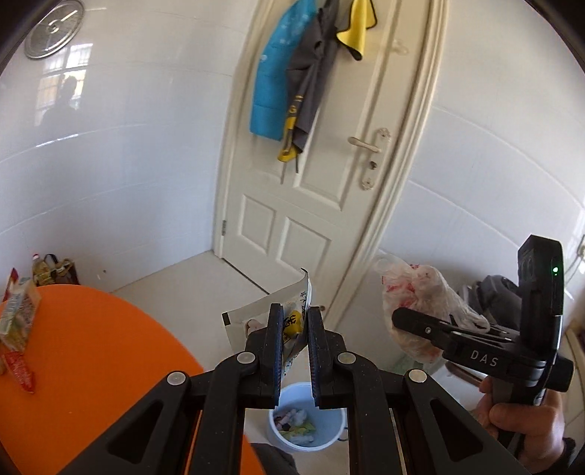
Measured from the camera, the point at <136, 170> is 69.0 centimeters away.
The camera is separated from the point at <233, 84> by 74.1 centimeters.
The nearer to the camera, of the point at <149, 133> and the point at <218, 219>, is the point at <149, 133>.
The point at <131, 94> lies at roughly 51.8 centimeters from the camera.
